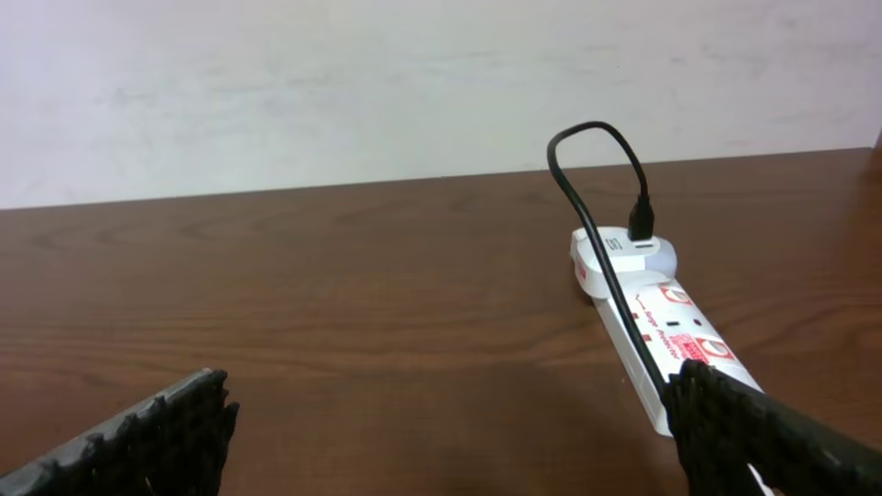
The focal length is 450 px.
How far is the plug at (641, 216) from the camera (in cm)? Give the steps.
Physical size ≈ 3.3 cm
Edge pixels: (641, 194), (641, 239)
Apparent size = 239 - 194 = 45 px
Depth = focal length * physical size / apparent size = 450 * 3.3 / 45 = 33.0 cm
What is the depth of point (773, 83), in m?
0.564
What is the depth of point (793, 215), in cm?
44.6
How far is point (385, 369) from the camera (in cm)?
32.3
